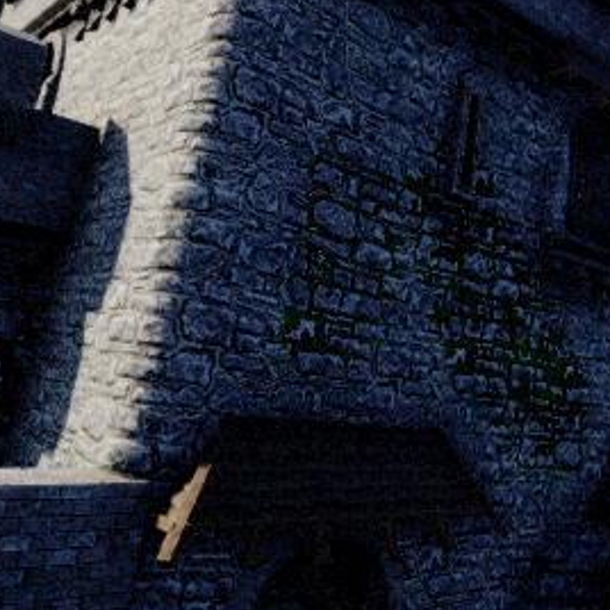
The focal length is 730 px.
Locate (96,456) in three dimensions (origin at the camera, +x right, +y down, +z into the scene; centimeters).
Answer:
(-273, 196, 1141)

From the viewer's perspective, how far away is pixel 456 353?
1399 centimetres

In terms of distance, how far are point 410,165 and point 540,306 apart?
182 inches

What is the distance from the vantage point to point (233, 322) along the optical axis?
11.5 m

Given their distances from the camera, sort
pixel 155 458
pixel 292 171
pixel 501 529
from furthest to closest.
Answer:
pixel 501 529 → pixel 292 171 → pixel 155 458

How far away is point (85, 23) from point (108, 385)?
972 centimetres

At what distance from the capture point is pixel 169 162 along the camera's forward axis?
11.5 meters

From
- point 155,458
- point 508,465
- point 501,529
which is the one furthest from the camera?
point 508,465

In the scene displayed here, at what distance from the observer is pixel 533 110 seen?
15063 mm

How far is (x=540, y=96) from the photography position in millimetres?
15178

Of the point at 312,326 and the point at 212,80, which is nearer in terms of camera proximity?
the point at 212,80

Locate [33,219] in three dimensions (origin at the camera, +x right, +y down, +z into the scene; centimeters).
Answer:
(-472, -165, 1422)

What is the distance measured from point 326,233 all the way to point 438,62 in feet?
14.0

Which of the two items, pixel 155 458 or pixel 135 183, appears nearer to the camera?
pixel 155 458

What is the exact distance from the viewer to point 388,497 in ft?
40.5

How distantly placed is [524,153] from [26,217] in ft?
31.7

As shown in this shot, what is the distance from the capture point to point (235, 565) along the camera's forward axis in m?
11.7

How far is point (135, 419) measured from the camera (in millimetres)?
11007

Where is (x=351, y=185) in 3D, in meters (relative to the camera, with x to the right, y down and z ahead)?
(0.80, -2.07, 12.49)

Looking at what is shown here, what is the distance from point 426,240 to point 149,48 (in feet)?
20.1

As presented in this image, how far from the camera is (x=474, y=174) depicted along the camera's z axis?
45.6 feet

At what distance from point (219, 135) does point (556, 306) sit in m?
8.52

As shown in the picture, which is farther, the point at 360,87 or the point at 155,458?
the point at 360,87
